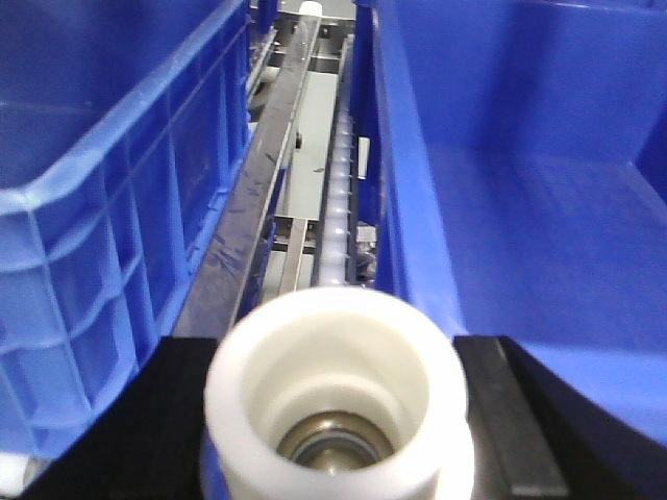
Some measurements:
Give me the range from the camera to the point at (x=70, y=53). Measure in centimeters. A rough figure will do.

~55 centimeters

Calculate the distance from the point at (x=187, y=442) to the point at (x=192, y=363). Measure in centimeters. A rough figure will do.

~2 centimeters

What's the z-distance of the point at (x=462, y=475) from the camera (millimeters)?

~79 millimeters

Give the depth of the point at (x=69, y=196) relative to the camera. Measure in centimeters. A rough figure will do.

~21 centimeters

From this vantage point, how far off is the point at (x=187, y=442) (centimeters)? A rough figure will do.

~8 centimeters

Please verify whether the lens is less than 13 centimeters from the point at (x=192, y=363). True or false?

True

